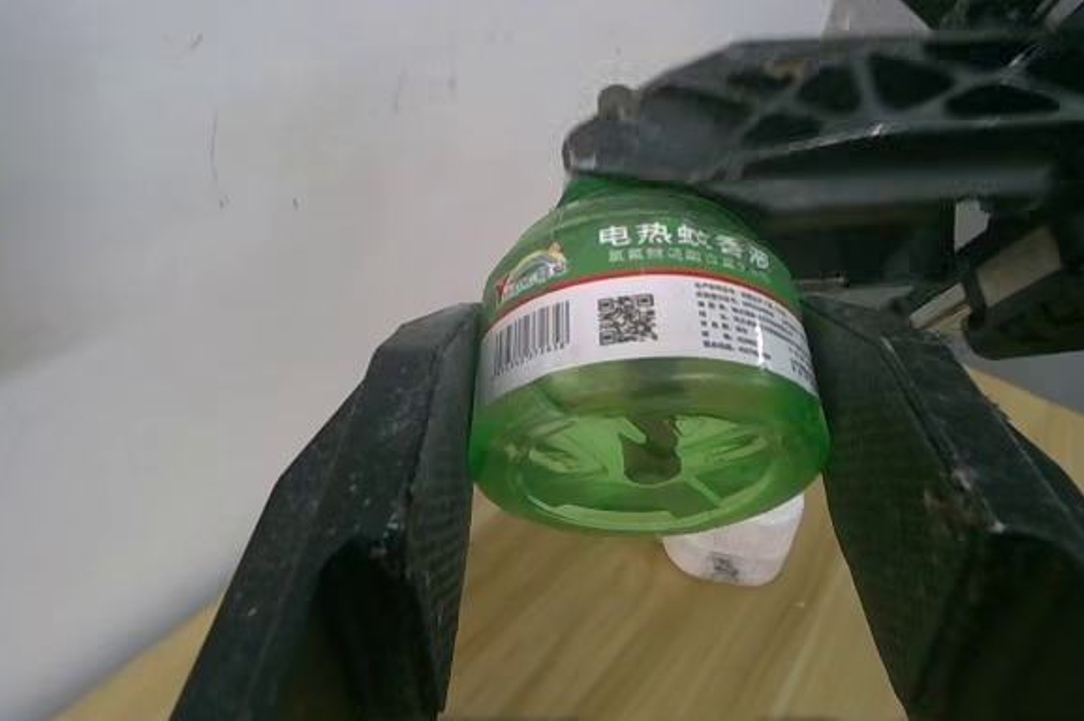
the green liquid bottle near x=649, y=383 measured width (cm): 4
the mosquito repellent heater near x=737, y=543 depth estimate (cm): 32
camera range to the green liquid bottle near x=649, y=383 (cm): 7
distance from the green liquid bottle near x=649, y=383 to the mosquito repellent heater near x=737, y=543 (cm): 28
